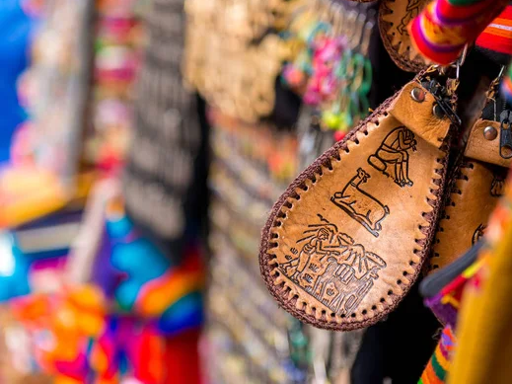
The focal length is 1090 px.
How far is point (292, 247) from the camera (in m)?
0.466
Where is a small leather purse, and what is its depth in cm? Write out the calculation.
Location: (364, 212)
Edges: (299, 317), (447, 78)
Apparent span = √((447 − 299)² + (317 − 78)²) = 281 px
Physical span ≈ 12.0 cm
Depth = focal length × physical span ÷ apparent span = 1090 × 12.0 ÷ 281 = 46.5 cm
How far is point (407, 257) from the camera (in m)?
0.462
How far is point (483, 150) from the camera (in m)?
0.459
